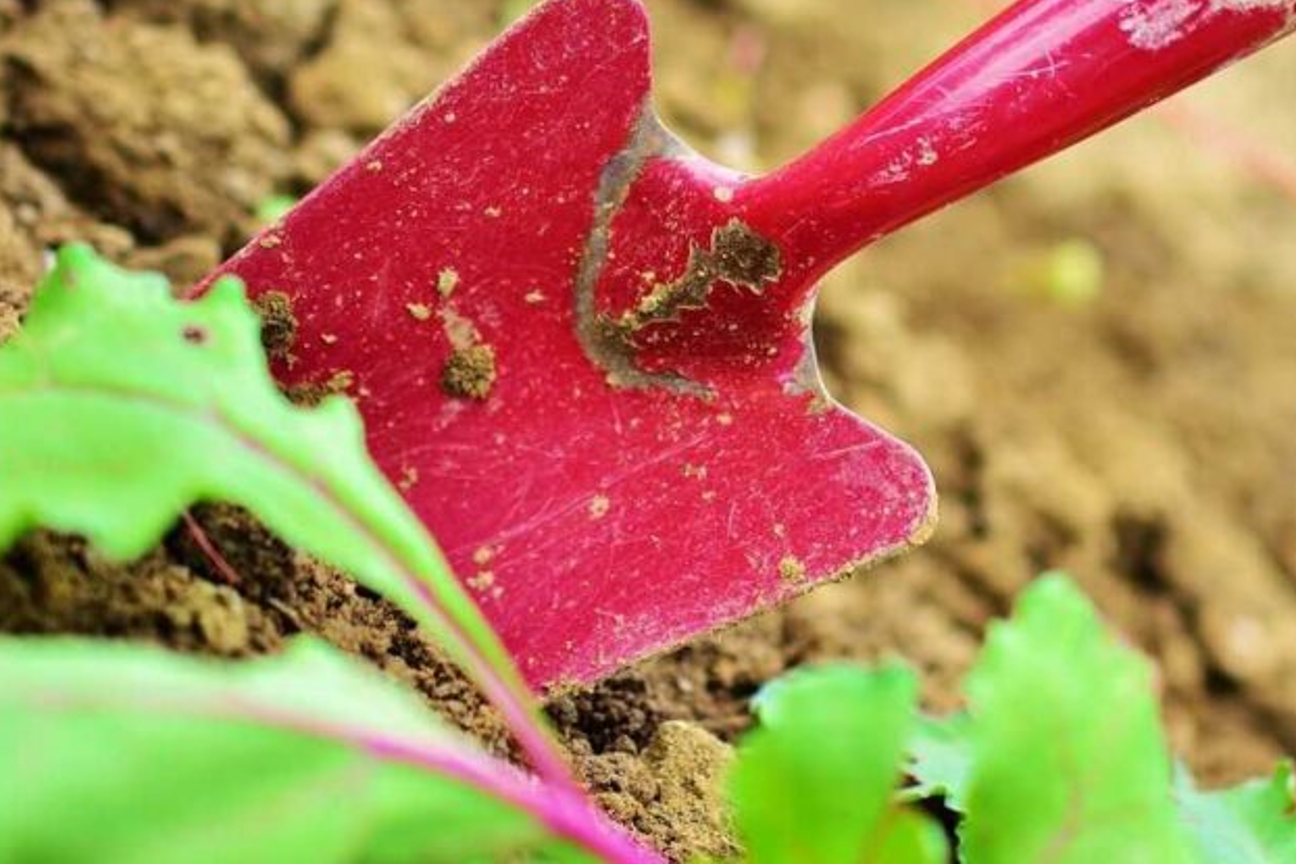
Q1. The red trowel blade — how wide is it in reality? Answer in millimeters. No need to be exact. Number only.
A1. 86

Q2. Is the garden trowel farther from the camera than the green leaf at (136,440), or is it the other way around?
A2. garden trowel

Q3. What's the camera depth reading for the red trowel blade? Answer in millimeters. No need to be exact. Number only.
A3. 379

